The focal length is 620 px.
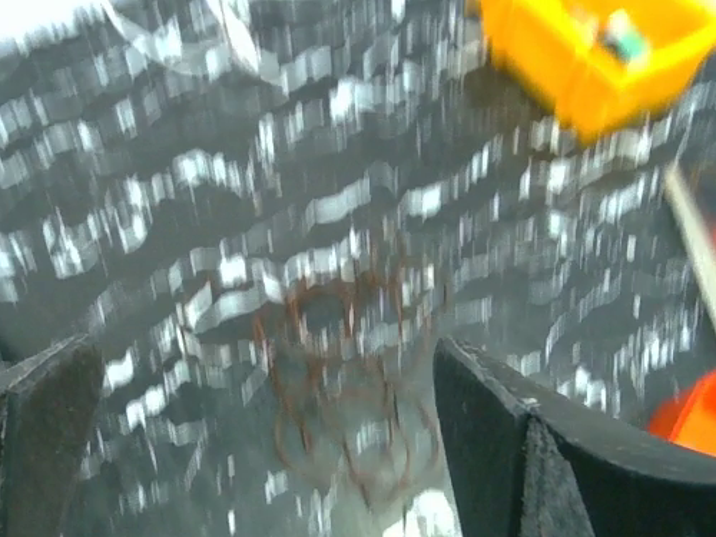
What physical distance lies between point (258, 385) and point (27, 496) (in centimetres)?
32.5

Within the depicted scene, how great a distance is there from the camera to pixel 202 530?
37.5cm

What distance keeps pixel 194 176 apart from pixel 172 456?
0.229 metres

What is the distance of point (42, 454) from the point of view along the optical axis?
10.6 centimetres

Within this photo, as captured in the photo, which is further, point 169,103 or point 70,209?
point 169,103

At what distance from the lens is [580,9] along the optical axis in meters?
0.601

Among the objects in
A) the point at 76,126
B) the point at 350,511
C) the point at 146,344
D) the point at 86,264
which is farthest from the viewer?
the point at 76,126

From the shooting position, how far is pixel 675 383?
43.5 centimetres

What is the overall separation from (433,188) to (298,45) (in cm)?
20.4

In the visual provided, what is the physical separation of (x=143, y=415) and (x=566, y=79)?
411 mm

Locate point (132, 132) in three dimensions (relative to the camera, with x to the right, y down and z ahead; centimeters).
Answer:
(-19.9, -12.0, 53.1)

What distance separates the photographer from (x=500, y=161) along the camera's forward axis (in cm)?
52.4

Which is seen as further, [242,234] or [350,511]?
[242,234]

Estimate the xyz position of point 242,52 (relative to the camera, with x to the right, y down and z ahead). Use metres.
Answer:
(-0.110, -0.205, 0.582)

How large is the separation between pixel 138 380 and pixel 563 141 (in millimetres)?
389

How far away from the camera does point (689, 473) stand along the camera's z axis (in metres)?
0.065

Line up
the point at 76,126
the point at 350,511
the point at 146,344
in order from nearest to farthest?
the point at 350,511 → the point at 146,344 → the point at 76,126

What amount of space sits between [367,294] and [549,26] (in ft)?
0.830

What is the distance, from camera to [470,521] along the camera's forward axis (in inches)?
4.78

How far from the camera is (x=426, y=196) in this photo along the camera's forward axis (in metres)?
0.504

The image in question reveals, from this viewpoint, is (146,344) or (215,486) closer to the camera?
(215,486)

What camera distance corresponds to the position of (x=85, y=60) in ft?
1.882

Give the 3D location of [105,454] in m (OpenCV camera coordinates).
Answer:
(-0.168, 0.124, 0.395)
